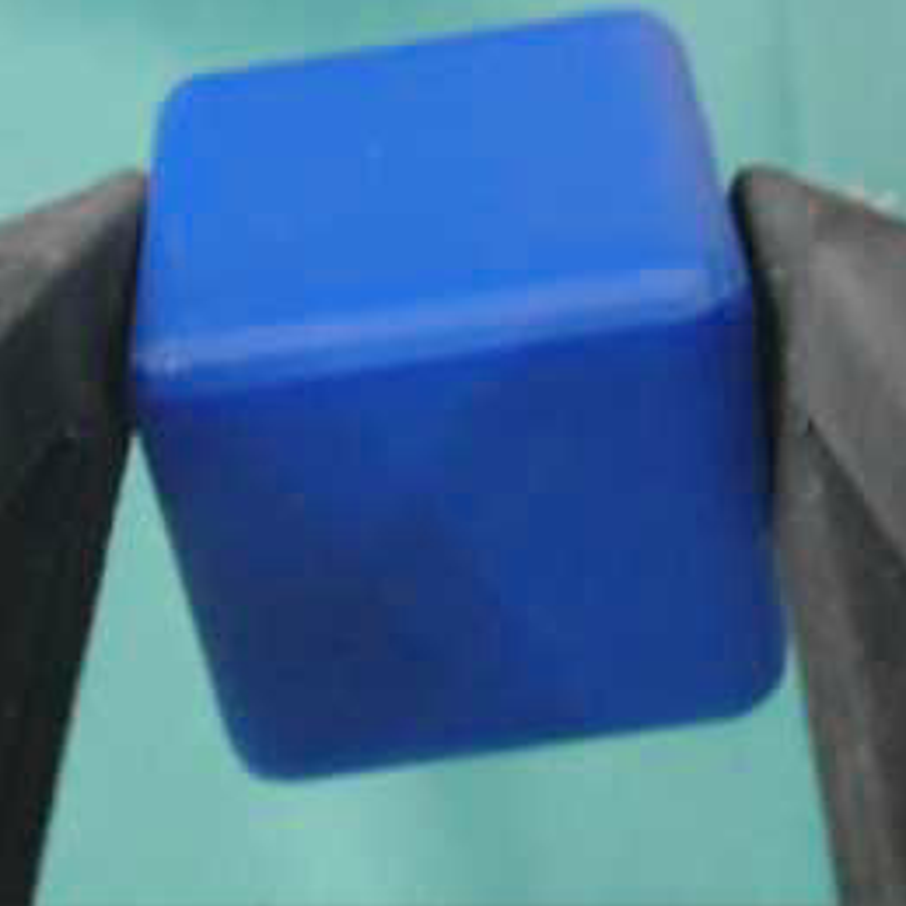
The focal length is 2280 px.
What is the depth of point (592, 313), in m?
0.138
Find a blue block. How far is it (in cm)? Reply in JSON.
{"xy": [453, 418], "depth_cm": 14.0}
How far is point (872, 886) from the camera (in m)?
0.117
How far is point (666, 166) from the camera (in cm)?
14.7
